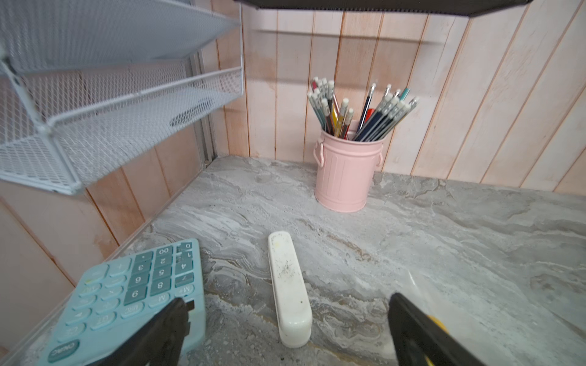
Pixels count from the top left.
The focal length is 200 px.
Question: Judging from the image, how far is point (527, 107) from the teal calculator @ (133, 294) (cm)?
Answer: 63.8 centimetres

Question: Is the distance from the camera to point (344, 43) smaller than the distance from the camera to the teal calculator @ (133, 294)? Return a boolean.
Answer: false

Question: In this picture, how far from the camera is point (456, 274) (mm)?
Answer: 251 millimetres

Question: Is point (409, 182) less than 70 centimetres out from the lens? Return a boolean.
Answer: true

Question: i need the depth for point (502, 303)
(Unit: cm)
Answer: 22.4 centimetres

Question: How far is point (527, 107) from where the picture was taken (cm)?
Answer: 36.2 centimetres

